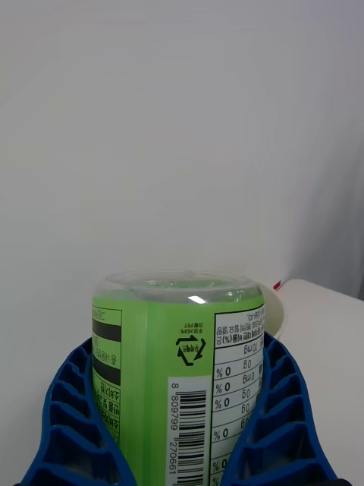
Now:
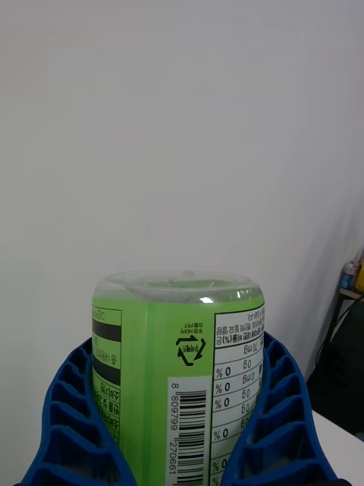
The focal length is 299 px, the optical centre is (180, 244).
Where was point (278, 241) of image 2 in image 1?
[295, 149]
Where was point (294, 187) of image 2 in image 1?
[304, 99]
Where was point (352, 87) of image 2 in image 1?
out of view
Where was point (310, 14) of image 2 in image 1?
out of view
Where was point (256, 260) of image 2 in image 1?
[275, 164]
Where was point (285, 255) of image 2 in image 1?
[304, 162]
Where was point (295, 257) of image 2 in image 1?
[314, 165]
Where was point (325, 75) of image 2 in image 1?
out of view
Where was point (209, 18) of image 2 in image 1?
out of view
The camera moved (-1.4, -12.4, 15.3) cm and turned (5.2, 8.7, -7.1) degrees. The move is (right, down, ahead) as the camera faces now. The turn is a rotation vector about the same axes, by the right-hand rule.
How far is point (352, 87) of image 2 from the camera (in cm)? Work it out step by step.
Same point in image 1: out of view, so can't triangulate
Depth ≈ 67.3 cm
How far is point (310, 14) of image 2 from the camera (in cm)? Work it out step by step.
Same point in image 1: out of view, so can't triangulate
Depth ≈ 49.7 cm
